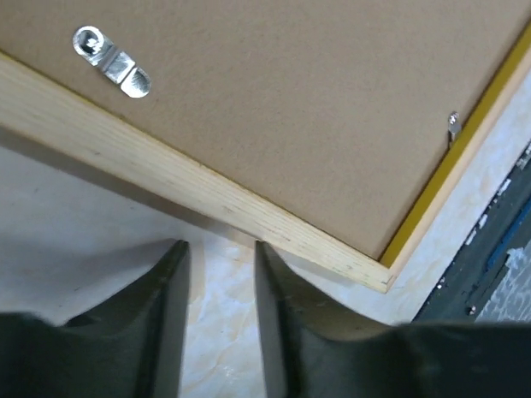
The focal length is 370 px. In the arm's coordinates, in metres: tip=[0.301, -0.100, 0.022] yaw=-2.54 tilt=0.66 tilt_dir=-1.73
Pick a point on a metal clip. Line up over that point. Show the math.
Metal clip: pixel (103, 56)
Where the gripper would land: (210, 239)
Offset right in the picture ≈ -0.038 m
Offset up in the picture ≈ 0.073 m
Picture right, in the arm's axes = (cos(yaw), sin(yaw)) = (cos(-2.54), sin(-2.54)) = (-0.824, -0.566)
Picture up, in the arm's axes = (-sin(yaw), cos(yaw)) = (0.566, -0.824)
Move = offset right × picture right + offset up × picture up = -0.038 × (-0.824, -0.566) + 0.073 × (0.566, -0.824) = (0.073, -0.039) m
Goal = tip + move = (0.301, -0.100) + (0.073, -0.039) = (0.374, -0.139) m
Length of the move = √(0.073² + (-0.039)²) = 0.083 m
Lined up before moving (within 0.02 m)? 0.083 ≥ 0.02, so no
